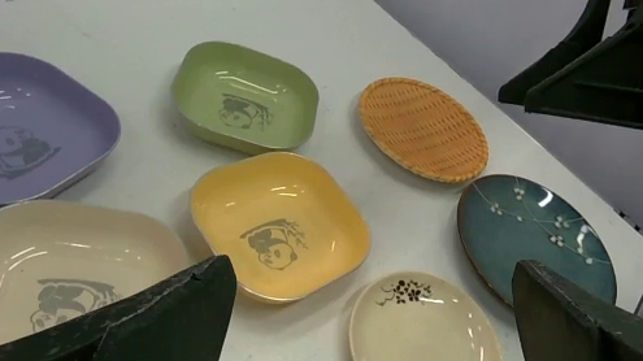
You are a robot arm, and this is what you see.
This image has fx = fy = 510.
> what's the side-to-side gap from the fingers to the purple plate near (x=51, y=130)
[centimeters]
Left: 29.4 centimeters.
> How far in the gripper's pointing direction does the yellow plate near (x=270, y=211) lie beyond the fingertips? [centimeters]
22.9 centimeters.
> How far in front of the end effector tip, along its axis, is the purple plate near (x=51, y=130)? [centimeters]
25.3 centimeters.
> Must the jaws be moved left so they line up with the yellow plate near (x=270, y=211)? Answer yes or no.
Yes.
